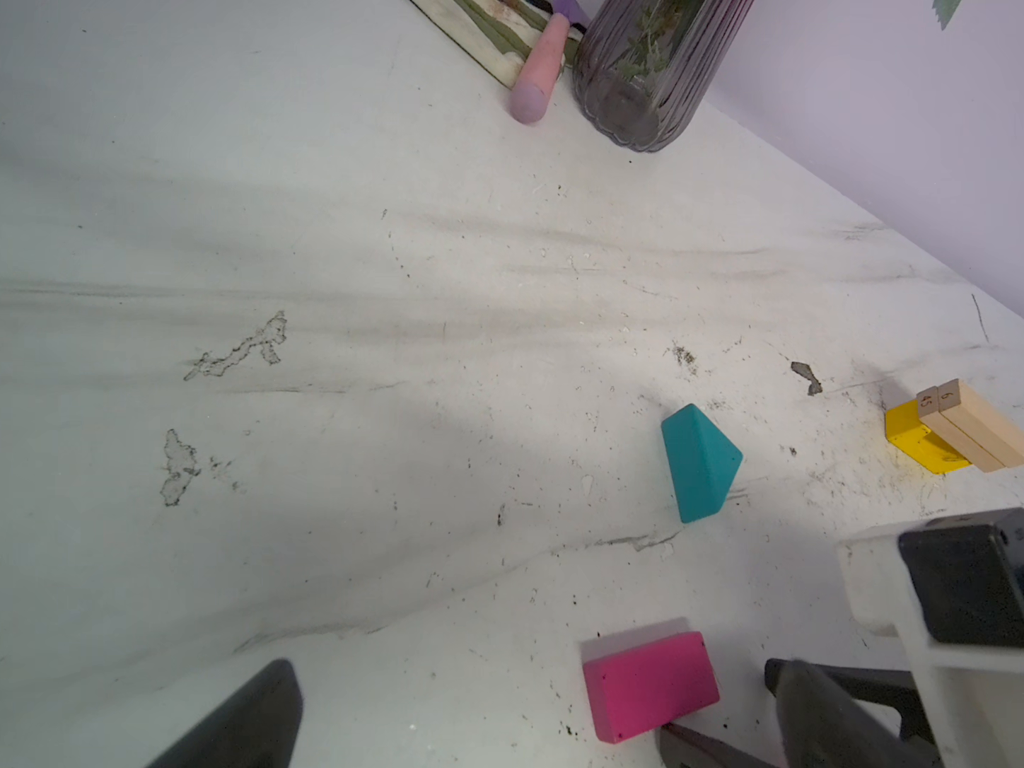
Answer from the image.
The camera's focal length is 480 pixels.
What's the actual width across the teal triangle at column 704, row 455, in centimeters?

Around 3.9 cm, I'd say.

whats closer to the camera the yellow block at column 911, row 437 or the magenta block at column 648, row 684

the magenta block

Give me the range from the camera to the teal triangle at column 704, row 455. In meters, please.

0.257 m.

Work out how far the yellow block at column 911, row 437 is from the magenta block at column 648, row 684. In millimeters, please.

roughly 310 mm

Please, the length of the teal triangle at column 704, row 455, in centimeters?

It's 5.5 cm long.

